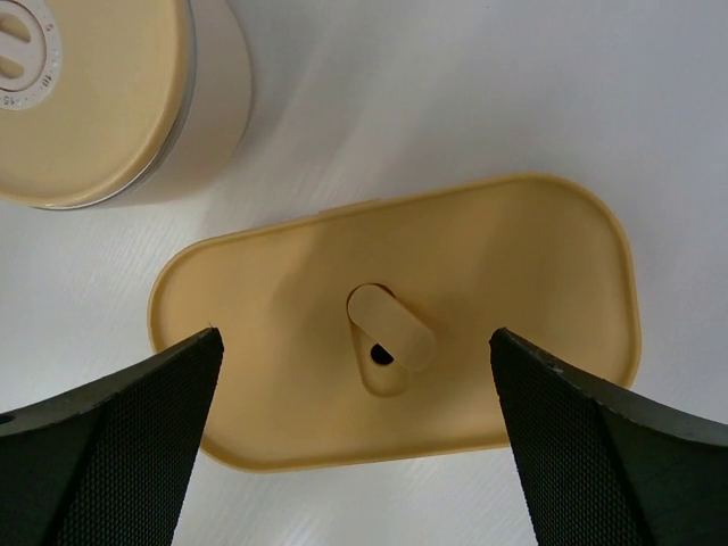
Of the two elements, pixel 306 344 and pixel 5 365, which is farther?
pixel 5 365

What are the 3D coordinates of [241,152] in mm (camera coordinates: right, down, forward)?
(-59, -60, 216)

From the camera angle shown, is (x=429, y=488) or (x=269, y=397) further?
(x=429, y=488)

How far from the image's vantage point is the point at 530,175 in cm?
15.6

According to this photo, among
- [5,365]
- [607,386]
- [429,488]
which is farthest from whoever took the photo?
[5,365]

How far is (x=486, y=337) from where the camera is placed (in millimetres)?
168

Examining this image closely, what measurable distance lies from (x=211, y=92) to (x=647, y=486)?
0.173 metres

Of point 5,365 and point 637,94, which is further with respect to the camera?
point 5,365

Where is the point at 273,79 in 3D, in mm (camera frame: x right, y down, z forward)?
(-42, -93, 208)

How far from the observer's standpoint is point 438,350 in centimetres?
17.1

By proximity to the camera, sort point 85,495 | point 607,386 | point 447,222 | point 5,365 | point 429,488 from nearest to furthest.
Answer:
point 85,495
point 607,386
point 447,222
point 429,488
point 5,365

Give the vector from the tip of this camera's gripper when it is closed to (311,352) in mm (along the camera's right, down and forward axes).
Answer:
(-17, 10, 30)

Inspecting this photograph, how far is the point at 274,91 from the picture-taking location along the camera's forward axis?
0.209 meters

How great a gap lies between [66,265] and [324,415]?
0.555ft

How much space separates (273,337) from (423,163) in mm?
103

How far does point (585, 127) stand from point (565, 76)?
0.077ft

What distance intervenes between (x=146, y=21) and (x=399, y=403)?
0.529 feet

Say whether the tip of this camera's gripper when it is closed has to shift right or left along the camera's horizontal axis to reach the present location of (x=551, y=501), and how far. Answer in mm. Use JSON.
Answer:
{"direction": "right", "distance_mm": 48}

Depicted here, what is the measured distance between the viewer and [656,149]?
0.191m

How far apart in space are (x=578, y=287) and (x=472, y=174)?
0.072 metres

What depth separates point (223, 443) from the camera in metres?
0.192

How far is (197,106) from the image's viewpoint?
15.8cm

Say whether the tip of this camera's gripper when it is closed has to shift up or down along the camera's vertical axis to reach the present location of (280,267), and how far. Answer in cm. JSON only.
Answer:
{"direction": "up", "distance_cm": 2.4}

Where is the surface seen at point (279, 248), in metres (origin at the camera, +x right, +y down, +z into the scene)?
(-0.033, -0.011, 0.173)

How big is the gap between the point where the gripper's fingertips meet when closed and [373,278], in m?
0.030

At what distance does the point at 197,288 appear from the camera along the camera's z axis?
0.180m

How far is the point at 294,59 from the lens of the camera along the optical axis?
8.07 inches
